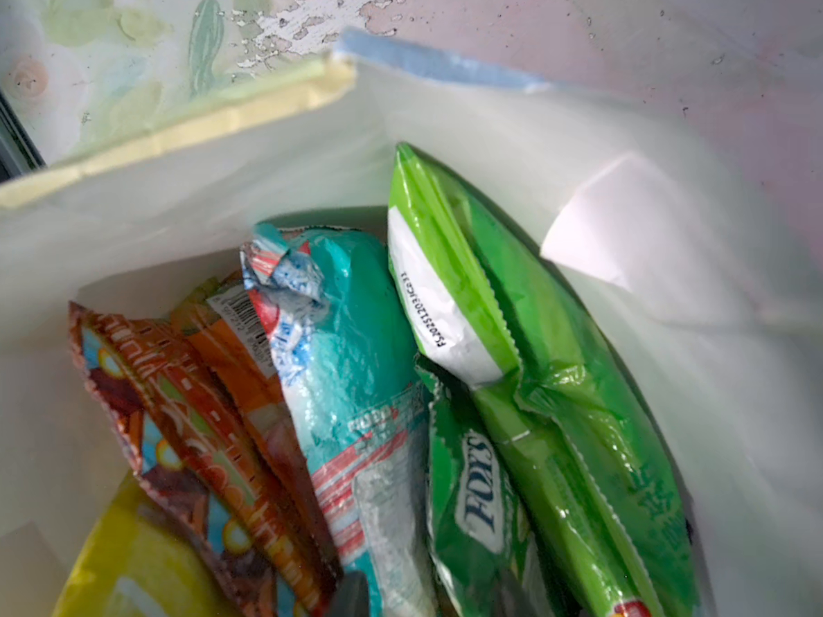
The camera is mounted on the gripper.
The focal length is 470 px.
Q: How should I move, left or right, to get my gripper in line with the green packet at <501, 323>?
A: Right.
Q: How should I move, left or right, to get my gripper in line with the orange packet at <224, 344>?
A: Left.
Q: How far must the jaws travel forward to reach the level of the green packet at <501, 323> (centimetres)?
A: 5.8 cm.
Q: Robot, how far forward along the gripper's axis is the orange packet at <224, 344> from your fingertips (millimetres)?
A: 77 mm.
